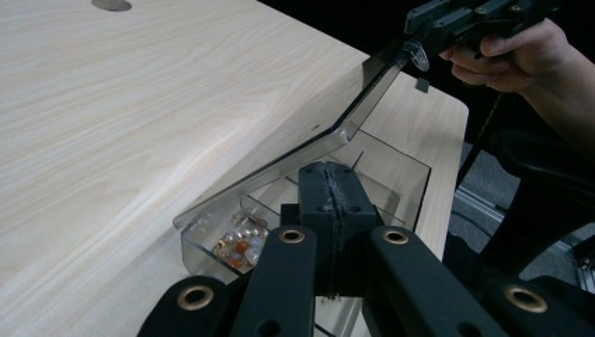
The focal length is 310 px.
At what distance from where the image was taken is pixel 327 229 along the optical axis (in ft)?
0.262

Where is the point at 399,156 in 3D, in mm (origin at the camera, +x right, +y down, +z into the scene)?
(96, -12, 288)

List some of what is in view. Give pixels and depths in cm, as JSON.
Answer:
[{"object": "beads", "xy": [239, 246], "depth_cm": 21.8}]

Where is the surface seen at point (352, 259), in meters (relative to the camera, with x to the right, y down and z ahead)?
(0.014, 0.023, 0.079)

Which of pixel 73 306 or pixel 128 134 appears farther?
pixel 128 134

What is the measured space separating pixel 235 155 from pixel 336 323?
16.5 cm

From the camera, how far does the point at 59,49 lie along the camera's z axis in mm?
327

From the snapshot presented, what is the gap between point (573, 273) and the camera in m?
1.193

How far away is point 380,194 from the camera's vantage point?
30.0 centimetres

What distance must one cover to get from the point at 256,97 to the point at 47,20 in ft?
0.866

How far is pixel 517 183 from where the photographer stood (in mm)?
1520

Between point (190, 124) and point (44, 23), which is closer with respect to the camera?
point (190, 124)

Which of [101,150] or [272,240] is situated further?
[101,150]

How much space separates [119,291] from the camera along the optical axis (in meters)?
0.182

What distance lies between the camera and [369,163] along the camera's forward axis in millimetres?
310

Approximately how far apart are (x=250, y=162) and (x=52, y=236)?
0.153 metres

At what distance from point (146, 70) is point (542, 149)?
494 mm

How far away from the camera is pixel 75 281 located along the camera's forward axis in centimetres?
17.9
